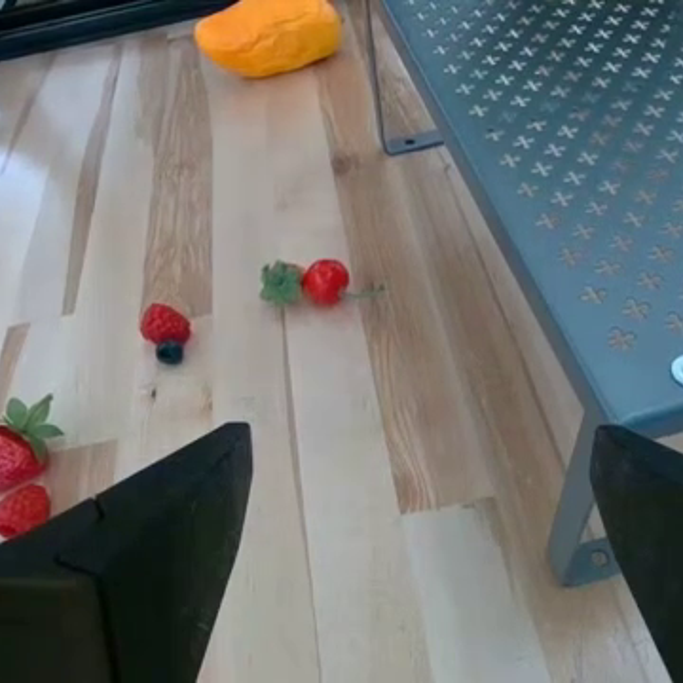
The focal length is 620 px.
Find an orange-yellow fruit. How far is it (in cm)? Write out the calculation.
Location: (264, 35)
Endpoints: (194, 39), (340, 39)
Size in the image = 340 - 194 = 146 px
Physical size ≈ 11.7 cm
Distance from the camera = focal length * physical size / size in the image = 620 * 11.7 / 146 = 49.7 cm
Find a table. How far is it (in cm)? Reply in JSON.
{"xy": [410, 551], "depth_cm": 26.3}
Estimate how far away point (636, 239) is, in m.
0.174
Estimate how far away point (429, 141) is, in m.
0.435
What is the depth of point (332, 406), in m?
0.313
